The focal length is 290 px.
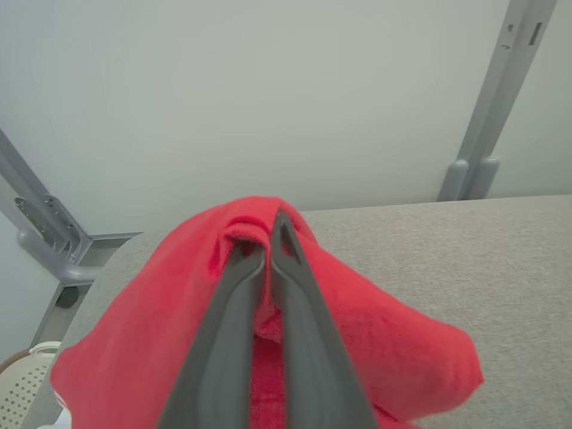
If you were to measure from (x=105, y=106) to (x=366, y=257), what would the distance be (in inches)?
22.09

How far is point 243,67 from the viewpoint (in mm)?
499

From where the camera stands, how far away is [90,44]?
0.458m

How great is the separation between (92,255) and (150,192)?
0.979ft

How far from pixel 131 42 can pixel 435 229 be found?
0.552 meters

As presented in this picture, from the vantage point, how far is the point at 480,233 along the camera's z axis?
35.6cm

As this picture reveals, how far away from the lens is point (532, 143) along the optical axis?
0.616m

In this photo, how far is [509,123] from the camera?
0.586 metres

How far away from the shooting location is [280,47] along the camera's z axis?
0.480 meters

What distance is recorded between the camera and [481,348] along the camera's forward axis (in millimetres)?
253

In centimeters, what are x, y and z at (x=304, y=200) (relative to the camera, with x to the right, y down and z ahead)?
(4.4, -3.5, 71.2)

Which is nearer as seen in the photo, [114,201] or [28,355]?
[28,355]

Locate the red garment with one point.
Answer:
[372,346]

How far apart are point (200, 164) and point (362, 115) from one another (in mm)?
355

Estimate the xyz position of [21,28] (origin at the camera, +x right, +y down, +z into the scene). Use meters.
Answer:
(-0.459, -0.324, 0.431)

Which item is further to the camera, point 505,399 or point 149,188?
point 149,188

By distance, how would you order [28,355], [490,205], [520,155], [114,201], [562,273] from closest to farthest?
[562,273]
[490,205]
[28,355]
[520,155]
[114,201]

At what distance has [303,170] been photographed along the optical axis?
65.1 cm
